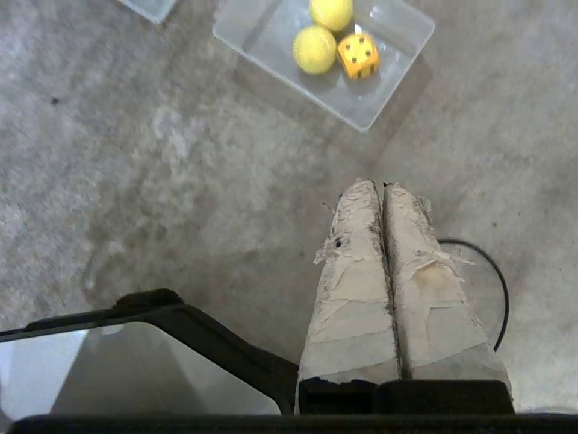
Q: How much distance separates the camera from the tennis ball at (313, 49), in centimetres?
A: 55.7 cm
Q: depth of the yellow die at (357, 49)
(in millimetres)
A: 556 mm
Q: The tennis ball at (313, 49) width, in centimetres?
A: 6.3 cm
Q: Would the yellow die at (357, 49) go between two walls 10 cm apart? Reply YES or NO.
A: YES
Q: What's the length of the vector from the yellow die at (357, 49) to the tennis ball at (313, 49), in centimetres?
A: 6.3 cm
